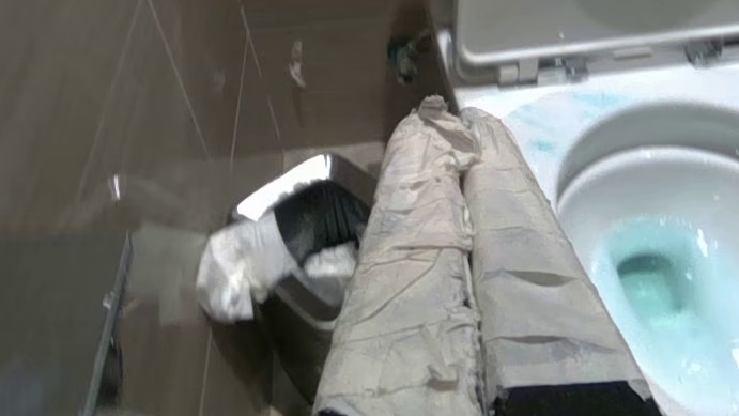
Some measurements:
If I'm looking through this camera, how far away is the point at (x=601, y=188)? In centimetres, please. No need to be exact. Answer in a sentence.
In camera coordinates, the point at (x=601, y=188) has a depth of 77 centimetres.
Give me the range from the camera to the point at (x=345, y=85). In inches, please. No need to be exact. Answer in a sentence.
The point at (x=345, y=85) lies at roughly 48 inches from the camera.
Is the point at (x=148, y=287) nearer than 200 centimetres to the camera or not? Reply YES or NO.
YES.
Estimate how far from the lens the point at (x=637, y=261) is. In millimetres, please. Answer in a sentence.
The range from the camera to the point at (x=637, y=261) is 823 millimetres.
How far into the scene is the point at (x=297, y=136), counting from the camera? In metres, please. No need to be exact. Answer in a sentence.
The camera is separated from the point at (x=297, y=136) by 1.30 metres.
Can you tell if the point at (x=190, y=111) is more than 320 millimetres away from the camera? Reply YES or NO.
YES.
